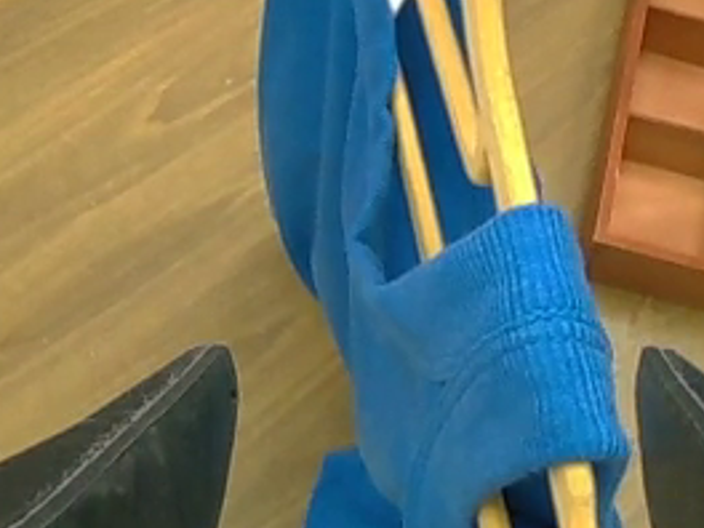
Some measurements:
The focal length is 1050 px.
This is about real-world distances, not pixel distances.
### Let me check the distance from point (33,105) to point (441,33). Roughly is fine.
46cm

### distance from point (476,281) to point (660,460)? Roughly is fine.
7cm

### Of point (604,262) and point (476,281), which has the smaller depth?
point (476,281)

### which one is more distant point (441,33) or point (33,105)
point (33,105)

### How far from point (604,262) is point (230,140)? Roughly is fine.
23cm

